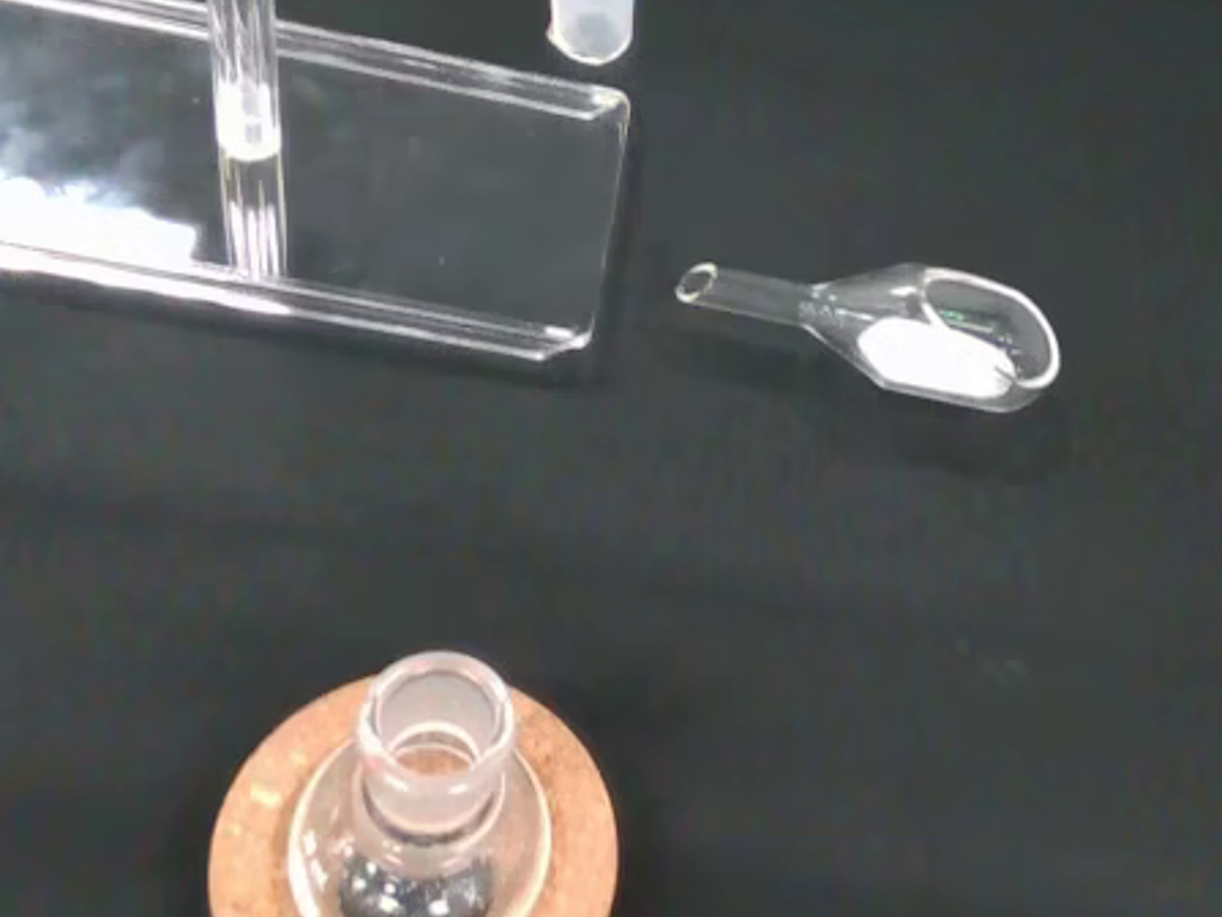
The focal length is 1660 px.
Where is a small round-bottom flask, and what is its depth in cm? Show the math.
Pixel: (421, 831)
Opposite edges: (329, 759), (535, 894)
Size in pixels = sqrt((535 - 329)**2 + (894 - 759)**2) = 246 px
Real size ~ 4.8 cm
Distance = focal length * real size / size in pixels = 1660 * 4.8 / 246 = 32.4 cm
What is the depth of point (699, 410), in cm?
44.2
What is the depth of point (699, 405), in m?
0.44
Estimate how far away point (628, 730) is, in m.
0.39
